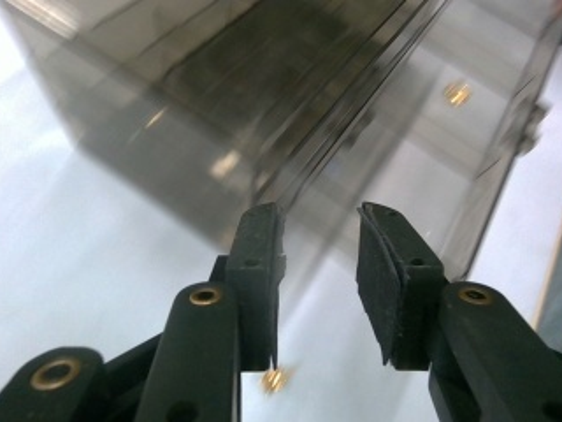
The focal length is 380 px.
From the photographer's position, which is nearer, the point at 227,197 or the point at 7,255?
the point at 227,197

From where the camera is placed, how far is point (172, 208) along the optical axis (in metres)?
0.218

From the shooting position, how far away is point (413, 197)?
25.5 cm

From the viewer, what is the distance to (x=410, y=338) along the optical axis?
7.8 centimetres

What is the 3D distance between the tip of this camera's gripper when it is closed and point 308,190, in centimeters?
13.4

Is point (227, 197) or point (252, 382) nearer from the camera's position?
point (227, 197)

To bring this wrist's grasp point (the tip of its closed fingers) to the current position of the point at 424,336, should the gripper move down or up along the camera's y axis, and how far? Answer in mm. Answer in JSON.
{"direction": "down", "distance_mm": 18}

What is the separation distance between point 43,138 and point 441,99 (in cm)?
28.8

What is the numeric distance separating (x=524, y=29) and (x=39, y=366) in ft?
1.519

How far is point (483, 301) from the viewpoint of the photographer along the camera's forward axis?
69 millimetres

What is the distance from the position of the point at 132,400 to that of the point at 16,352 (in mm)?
161

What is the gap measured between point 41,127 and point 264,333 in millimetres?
234

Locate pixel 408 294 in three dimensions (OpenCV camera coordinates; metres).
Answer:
(0.025, 0.016, 0.075)

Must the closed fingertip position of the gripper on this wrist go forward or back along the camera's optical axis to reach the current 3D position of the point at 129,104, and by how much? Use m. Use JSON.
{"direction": "forward", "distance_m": 0.044}

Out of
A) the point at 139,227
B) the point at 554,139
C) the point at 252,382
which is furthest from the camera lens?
the point at 554,139

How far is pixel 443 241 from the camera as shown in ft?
0.798

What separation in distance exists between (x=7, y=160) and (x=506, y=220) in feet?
1.053

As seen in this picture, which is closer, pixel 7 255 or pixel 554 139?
pixel 7 255

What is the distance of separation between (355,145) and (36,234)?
0.672ft

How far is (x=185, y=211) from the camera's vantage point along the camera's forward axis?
8.34 inches

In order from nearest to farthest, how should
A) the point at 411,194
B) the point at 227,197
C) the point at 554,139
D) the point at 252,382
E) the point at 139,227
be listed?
the point at 227,197 < the point at 252,382 < the point at 139,227 < the point at 411,194 < the point at 554,139

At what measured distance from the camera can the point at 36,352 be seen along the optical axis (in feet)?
0.596

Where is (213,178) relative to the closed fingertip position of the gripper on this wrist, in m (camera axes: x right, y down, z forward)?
(-0.039, -0.021, 0.048)

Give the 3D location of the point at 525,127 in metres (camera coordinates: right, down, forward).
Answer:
(0.114, -0.039, 0.176)

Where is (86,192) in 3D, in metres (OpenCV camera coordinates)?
(-0.114, -0.011, 0.224)

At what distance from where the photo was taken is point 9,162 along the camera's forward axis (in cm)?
22.5

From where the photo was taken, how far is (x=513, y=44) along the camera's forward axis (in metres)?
0.354
